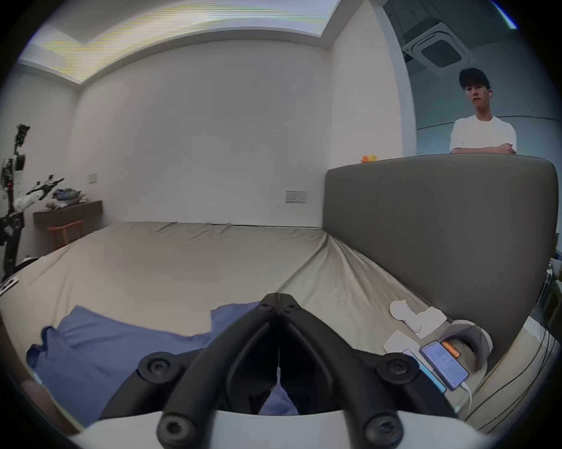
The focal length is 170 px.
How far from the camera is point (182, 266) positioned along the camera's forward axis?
0.632 m

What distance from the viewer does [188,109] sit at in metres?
1.112

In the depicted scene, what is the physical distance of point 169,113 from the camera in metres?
1.083

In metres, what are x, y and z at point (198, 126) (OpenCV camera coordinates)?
(-0.673, -0.805, 1.165)

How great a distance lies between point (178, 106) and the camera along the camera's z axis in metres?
1.086

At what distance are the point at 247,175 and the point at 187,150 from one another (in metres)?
0.551

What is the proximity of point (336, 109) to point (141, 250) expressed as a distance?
1708mm

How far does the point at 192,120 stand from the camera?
114.4 centimetres

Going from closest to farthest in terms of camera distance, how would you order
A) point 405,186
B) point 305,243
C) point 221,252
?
1. point 405,186
2. point 221,252
3. point 305,243

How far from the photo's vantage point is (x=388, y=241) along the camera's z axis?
2.112ft

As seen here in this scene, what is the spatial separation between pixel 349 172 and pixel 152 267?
3.752 feet

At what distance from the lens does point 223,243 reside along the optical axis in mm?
944

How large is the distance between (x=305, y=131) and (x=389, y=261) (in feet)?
3.856

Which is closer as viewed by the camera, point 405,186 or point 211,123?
point 405,186

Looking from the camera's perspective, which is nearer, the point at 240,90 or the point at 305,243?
the point at 305,243

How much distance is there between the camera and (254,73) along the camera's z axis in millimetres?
1120

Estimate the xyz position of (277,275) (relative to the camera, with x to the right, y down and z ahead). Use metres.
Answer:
(-0.012, 0.193, 0.638)

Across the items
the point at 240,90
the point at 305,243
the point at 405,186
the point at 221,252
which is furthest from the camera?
the point at 240,90

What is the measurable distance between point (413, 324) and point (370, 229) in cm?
51.4

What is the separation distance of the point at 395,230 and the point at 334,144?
0.979 m

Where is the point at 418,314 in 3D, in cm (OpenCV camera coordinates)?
(40.4, 26.5, 35.8)

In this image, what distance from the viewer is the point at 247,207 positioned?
1378 millimetres

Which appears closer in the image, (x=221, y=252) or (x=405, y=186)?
(x=405, y=186)
